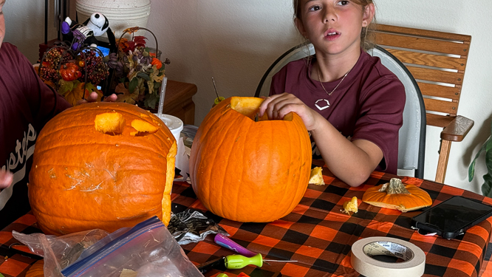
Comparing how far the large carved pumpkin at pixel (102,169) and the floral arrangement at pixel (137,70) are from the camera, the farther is the floral arrangement.
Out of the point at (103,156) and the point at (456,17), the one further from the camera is the point at (456,17).
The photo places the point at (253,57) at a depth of 2.64 m.
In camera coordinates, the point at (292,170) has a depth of 1.41 m.
